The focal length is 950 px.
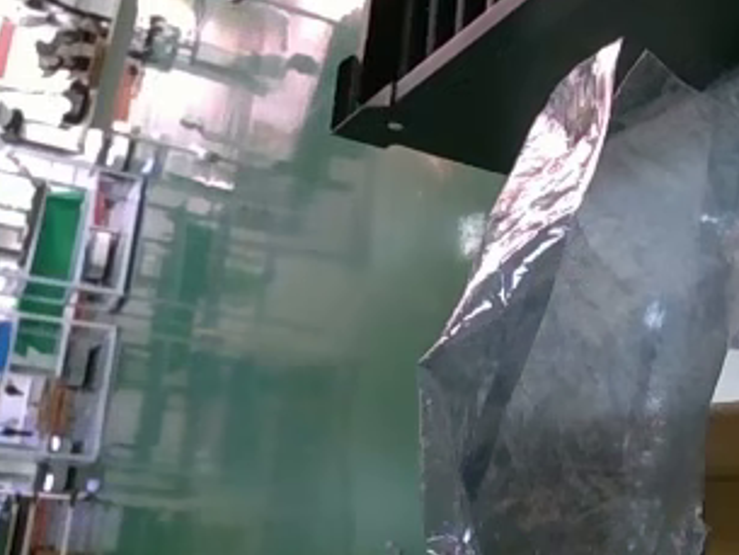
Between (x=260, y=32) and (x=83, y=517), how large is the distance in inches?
137.26

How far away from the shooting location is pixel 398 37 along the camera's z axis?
0.684 m

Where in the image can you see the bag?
(592,372)

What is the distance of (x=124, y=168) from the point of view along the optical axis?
718.3 centimetres

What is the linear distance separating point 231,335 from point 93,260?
2.662 m

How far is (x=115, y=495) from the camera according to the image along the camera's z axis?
613.2 cm

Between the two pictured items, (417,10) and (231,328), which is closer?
(417,10)

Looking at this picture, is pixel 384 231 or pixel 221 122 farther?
pixel 221 122

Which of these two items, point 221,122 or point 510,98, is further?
point 221,122

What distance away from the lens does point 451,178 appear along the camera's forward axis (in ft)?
9.190

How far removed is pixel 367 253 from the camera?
129.87 inches

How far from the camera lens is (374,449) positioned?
2915 millimetres

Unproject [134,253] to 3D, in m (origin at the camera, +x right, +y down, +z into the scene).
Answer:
(-1.704, -0.181, 7.059)

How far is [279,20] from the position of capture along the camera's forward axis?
4865 millimetres

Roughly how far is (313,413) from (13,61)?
528.7 cm

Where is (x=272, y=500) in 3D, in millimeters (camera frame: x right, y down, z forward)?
(-359, 837, 3638)

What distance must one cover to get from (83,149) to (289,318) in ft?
11.917

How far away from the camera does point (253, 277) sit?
4.463 meters
